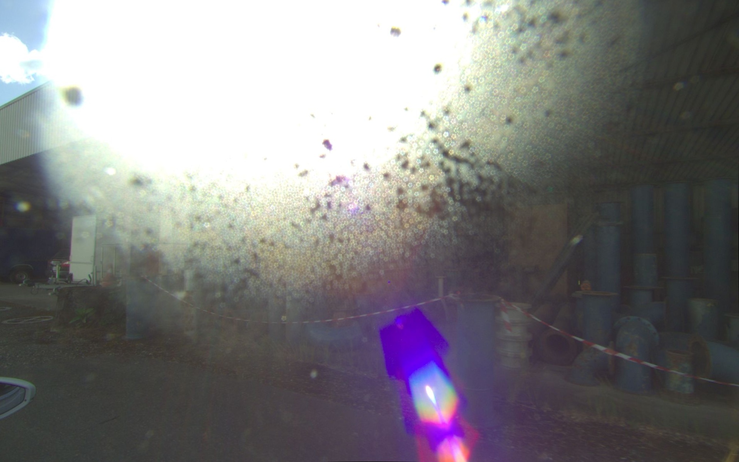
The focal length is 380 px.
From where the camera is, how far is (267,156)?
14.7 meters

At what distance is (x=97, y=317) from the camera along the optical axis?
22.3 ft

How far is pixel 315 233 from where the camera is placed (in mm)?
6150

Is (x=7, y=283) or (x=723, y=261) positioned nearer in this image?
(x=723, y=261)

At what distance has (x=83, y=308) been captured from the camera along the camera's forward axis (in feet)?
21.9

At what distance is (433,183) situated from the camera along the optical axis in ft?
54.9

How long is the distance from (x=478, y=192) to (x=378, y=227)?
5822 mm

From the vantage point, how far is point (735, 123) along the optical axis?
31.0ft

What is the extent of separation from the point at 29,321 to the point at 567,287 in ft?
41.4

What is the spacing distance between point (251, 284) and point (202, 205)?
12.0 feet

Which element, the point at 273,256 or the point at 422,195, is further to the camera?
the point at 422,195

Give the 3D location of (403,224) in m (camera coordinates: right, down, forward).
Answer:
(1.84, -0.69, 20.40)

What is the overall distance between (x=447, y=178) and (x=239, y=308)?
1071cm

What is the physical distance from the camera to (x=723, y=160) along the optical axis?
1217cm

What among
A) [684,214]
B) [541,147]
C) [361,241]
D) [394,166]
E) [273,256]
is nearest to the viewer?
[684,214]

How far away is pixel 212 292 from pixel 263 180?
36.1 ft

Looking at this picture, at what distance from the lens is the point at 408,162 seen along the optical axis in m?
14.1

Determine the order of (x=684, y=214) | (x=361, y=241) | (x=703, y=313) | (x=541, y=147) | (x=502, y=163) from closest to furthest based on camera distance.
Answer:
(x=703, y=313) < (x=684, y=214) < (x=541, y=147) < (x=502, y=163) < (x=361, y=241)

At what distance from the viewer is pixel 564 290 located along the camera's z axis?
10.3m

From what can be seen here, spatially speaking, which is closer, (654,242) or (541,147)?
(654,242)

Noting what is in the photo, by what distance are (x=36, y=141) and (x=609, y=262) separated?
13718 millimetres

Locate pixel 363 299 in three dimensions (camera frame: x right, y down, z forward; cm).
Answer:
(-10, 96, 614)

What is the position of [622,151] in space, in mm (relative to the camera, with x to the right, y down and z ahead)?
(8091, -2668, 12102)
